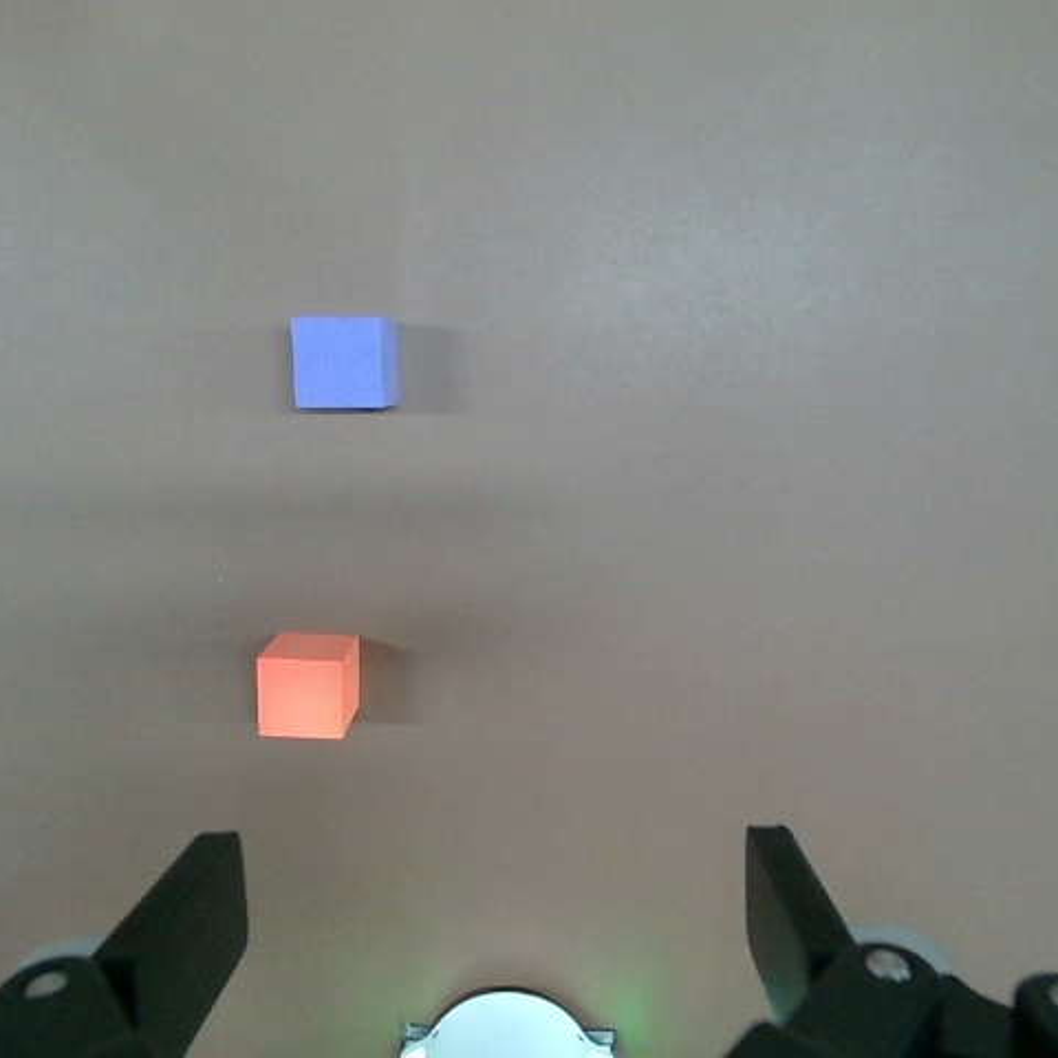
Would the orange block at (309,686) make it through a 0.04 meters-wide passage? Reply YES or NO.
=> NO
Depth of the purple block at (342,364) from the viewer, in meters? Leave out the unit.
=> 0.568
Along the viewing direction, how far away is the orange block at (309,686), in meters? Leave out the unit.
=> 0.612
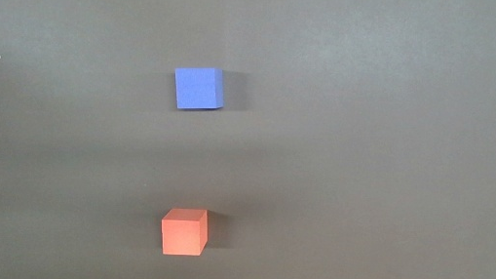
Depth of the purple block at (198,88) from the viewer, in meters? Leave out the unit.
=> 0.566
Along the viewing direction, how far away is the orange block at (184,231), in meters? Leave out the unit.
=> 0.611
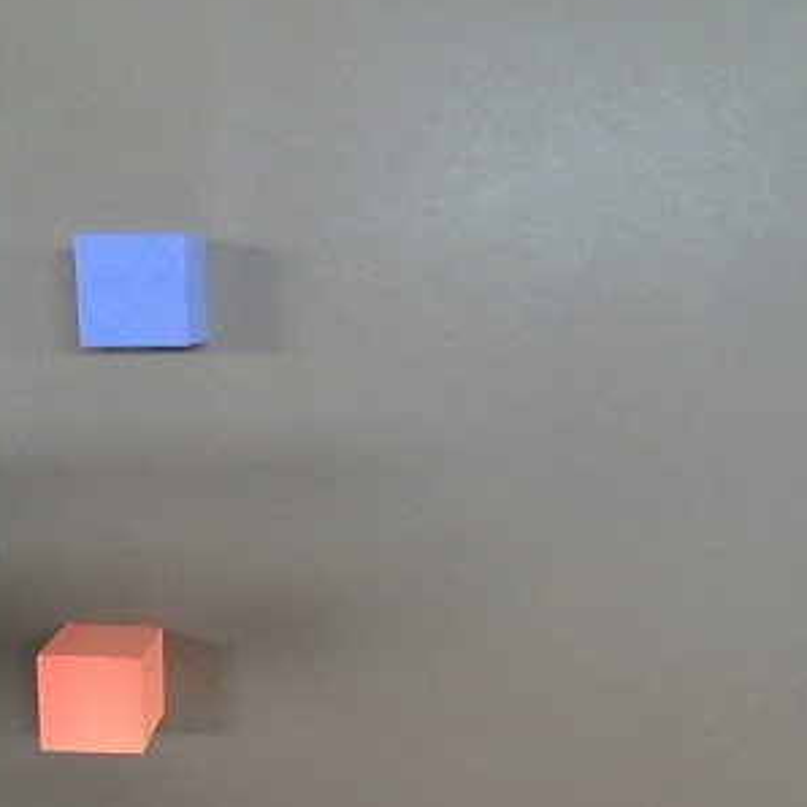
Depth of the orange block at (104,689) from the viewer, in meters? Leave out the unit.
=> 0.611
Along the viewing direction, how far away is the purple block at (136,291), in meters? Leave out the unit.
=> 0.565
